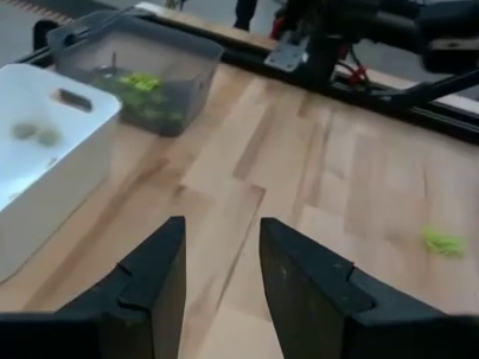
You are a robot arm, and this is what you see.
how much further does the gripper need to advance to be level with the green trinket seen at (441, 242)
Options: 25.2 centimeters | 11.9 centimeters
25.2 centimeters
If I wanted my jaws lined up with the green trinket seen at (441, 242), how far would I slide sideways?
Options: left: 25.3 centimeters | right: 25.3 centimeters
right: 25.3 centimeters
